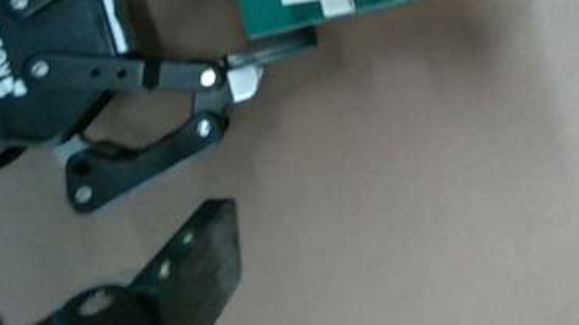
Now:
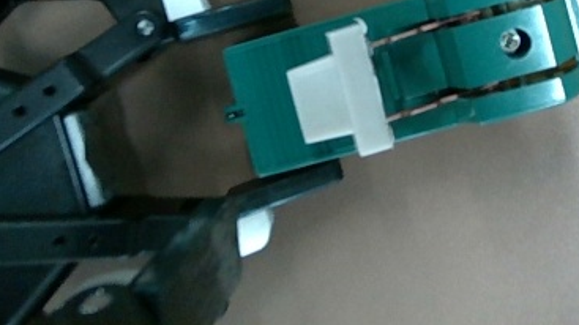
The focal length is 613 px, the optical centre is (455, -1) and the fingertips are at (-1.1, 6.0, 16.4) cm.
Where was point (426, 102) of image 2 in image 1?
out of view
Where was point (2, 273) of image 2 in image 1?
[54, 93]
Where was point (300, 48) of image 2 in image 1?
out of view
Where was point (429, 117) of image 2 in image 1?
out of view
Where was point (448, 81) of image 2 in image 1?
out of view
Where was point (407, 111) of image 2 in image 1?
out of view
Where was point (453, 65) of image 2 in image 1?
out of view
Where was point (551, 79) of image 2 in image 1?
out of view
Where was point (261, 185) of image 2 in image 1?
[251, 47]
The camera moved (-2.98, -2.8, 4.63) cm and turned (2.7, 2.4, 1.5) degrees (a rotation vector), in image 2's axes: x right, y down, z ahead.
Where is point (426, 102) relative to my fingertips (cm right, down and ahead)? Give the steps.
Same point in image 1: out of view, so can't triangulate
Estimated depth ≈ 18.9 cm
Right of the camera = (x − centre x) × depth / focal length = (426 − 455) × 18.9 / 613 = -0.9 cm
Down from the camera = (y − centre y) × depth / focal length = (102 − (-1)) × 18.9 / 613 = 3.2 cm
From the fingertips = (right, down, depth) − fingertips = (-0.9, 3.2, 18.9) − (-1.1, 6.0, 16.4) = (0.2, -2.8, 2.5) cm
Between the fingers? no
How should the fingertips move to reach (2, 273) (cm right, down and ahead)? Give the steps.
Same point in image 1: (54, 93)
Lens distortion: small
Without the rotation = (54, 93) rotated by (-2.7, -2.4, -1.5) degrees = (16, 137)
Parallax in y = 137 − 273 = -136 px
Pixels from centre = 137 − (-1) = 138 px
Depth = (focal length × move down − pixels from centre × move ahead) / parallax = (613 × (-2.8) − 138 × 4.63) / (-136) = (-1716.4 − 638.94) / (-136) = -2355.34 / (-136) = 17.3 cm
Right of the camera ≈ -12.9 cm
Down from the camera ≈ 7.9 cm
From the fingertips = (right, down, depth) − fingertips = (-12.9, 7.9, 17.3) − (-1.1, 6.0, 16.4) = (-11.8, 1.9, 0.9) cm
Between the fingers? no
